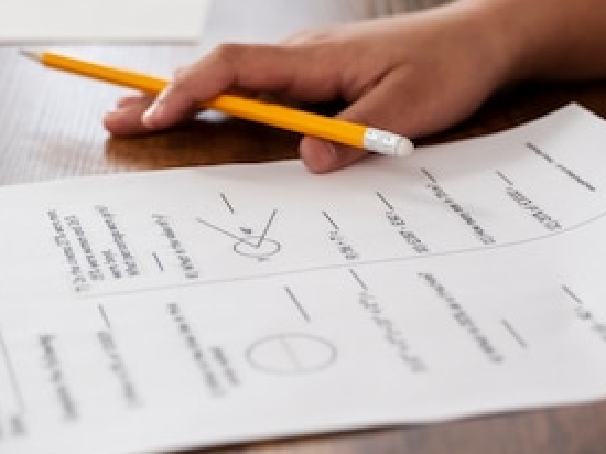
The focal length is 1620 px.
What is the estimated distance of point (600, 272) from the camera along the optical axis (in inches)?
23.0

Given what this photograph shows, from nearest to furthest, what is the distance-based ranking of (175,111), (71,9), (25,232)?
(25,232) → (175,111) → (71,9)

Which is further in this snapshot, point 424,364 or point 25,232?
point 25,232

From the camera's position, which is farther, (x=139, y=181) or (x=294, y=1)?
(x=294, y=1)

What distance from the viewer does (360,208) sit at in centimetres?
66

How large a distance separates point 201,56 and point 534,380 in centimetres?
34

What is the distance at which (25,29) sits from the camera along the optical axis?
0.93 metres

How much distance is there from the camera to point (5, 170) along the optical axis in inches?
28.1

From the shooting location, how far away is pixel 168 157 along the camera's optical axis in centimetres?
73

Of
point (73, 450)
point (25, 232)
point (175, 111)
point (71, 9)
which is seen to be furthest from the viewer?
point (71, 9)

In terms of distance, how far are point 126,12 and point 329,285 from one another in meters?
0.42

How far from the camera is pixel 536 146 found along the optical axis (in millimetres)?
726

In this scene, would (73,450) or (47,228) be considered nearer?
(73,450)

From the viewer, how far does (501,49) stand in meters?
0.79

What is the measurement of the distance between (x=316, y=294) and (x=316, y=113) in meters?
0.23

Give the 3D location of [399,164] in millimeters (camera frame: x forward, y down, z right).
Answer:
(715, -28, 43)

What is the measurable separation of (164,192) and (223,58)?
0.33 feet

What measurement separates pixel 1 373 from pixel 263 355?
84 mm

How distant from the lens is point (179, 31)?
3.01 ft

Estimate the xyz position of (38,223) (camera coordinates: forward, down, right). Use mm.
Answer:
(644, -1, -105)

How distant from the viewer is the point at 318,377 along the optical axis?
52 cm

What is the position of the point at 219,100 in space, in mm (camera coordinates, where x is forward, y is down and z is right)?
(755, -59, -39)

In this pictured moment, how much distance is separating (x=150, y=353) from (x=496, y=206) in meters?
0.18
